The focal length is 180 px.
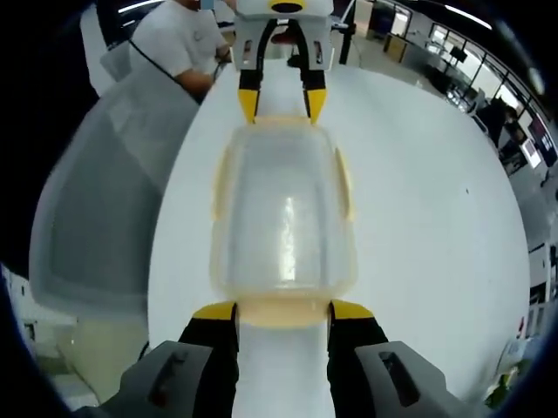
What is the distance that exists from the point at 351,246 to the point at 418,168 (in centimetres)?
22.5

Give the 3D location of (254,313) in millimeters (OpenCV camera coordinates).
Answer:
(-19, 67, 111)

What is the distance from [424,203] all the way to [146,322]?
1.506 feet

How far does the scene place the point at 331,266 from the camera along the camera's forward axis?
194 millimetres

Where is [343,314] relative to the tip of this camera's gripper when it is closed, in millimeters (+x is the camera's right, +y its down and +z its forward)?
(22, -1, -41)

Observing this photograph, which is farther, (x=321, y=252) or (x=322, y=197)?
(x=322, y=197)

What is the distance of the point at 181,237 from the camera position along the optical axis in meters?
0.219

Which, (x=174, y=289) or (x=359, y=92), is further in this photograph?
(x=359, y=92)

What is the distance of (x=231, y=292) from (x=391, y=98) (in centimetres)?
57.9

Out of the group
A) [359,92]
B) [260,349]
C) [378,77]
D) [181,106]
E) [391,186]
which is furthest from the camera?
[378,77]

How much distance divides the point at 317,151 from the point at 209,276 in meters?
0.221

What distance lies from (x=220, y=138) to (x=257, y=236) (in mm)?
193

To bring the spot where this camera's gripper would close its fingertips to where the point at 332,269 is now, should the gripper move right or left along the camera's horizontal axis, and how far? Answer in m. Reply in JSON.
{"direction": "right", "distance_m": 0.045}

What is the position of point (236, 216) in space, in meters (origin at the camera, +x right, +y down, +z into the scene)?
(-0.054, 0.002, 0.215)

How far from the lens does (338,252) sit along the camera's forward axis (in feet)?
0.659

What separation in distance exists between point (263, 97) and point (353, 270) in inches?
14.34

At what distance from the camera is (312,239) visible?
204mm

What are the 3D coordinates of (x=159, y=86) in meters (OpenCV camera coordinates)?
(-0.249, -0.263, 0.245)

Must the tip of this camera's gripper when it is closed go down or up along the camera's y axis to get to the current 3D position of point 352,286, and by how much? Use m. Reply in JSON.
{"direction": "down", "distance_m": 0.030}

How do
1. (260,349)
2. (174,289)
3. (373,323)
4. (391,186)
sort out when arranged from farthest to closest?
(391,186), (174,289), (260,349), (373,323)

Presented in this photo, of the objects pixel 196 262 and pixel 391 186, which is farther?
pixel 391 186

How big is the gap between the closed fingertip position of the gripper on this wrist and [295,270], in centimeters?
6.3

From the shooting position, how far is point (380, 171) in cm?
26.4

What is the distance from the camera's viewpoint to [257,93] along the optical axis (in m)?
0.165

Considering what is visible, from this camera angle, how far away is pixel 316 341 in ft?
0.568

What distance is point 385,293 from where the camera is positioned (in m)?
0.193

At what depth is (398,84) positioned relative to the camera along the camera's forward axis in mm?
431
